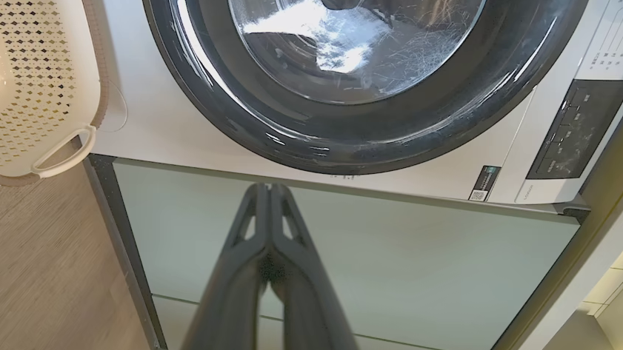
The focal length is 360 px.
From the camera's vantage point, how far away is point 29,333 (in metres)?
0.58

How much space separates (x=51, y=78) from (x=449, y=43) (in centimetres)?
52.9

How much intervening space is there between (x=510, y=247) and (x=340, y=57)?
419 mm

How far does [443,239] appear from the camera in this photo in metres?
0.64

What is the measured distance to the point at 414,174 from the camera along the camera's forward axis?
1.840ft

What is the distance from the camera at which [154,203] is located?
676mm

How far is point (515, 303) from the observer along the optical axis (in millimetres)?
713

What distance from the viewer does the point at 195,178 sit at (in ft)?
2.04

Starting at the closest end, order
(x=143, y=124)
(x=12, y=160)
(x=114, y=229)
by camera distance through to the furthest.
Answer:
(x=12, y=160) < (x=143, y=124) < (x=114, y=229)

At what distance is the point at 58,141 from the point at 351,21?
403 millimetres

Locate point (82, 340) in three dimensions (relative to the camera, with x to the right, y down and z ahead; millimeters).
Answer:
(-478, 351, 741)

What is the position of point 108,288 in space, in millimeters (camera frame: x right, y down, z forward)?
(-469, 265, 823)

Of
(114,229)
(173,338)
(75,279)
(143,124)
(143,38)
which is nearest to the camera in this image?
(143,38)

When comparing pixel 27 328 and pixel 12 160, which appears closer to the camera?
pixel 12 160

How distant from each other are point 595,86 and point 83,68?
2.173ft

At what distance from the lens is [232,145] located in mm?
567

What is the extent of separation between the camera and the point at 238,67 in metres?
0.46

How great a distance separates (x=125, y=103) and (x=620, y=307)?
5.932ft

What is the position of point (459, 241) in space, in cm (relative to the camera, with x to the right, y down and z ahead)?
(24.0, 10.7, 63.4)

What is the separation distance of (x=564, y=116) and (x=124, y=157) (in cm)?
66.4

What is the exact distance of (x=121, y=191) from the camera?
0.67m

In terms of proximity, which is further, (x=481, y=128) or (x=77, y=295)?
(x=77, y=295)

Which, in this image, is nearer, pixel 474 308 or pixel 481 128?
pixel 481 128
